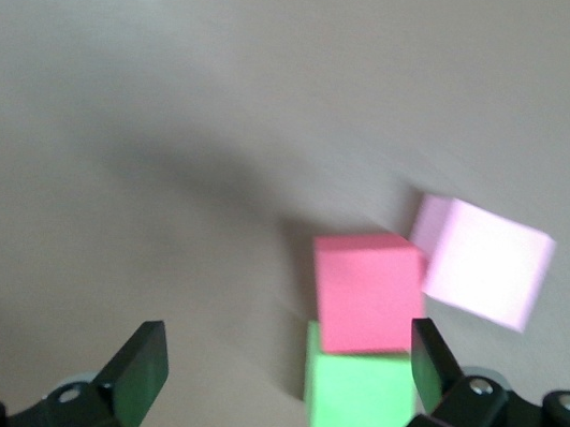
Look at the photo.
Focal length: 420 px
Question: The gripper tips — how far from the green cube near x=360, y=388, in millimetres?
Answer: 101

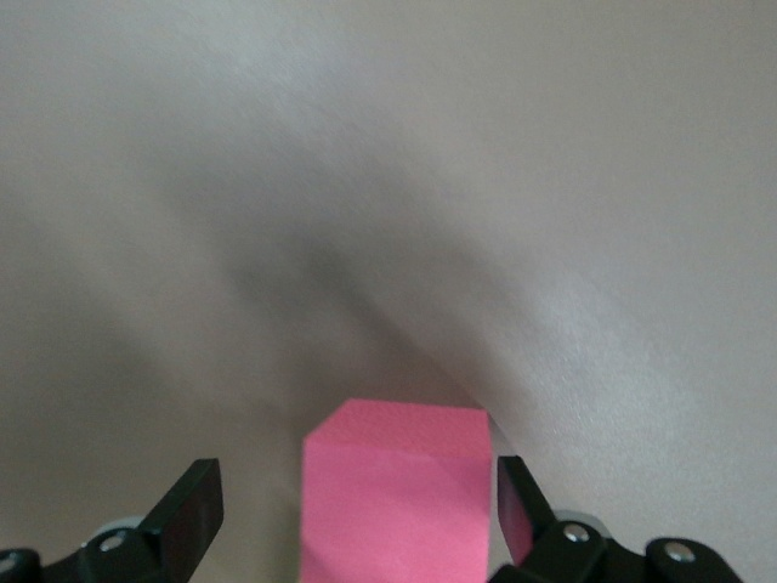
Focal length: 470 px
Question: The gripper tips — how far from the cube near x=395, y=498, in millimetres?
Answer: 23

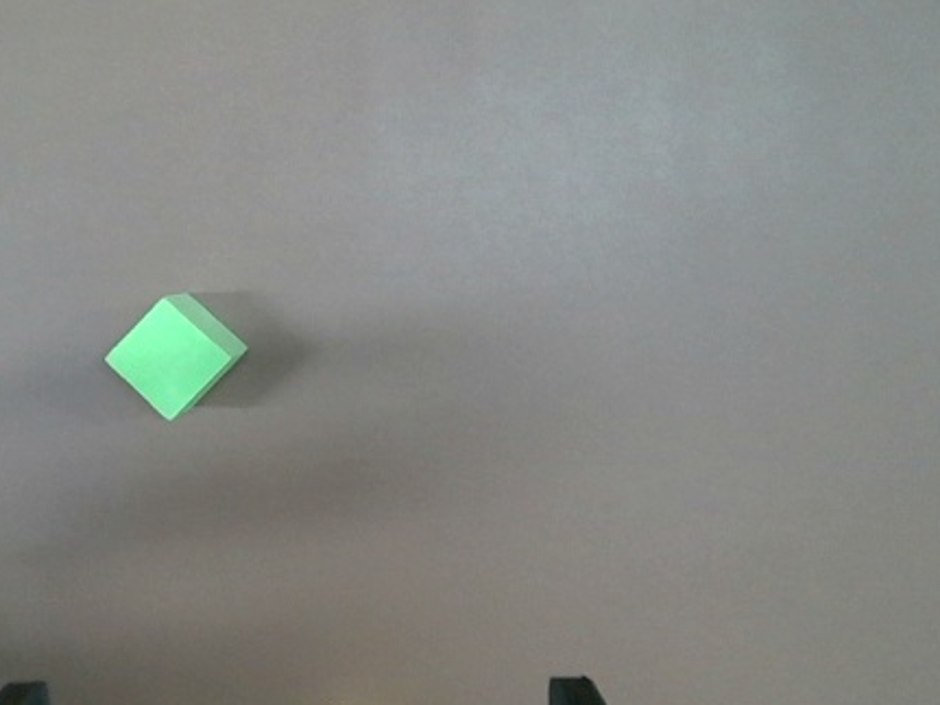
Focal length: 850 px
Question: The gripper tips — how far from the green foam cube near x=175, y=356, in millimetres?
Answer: 399

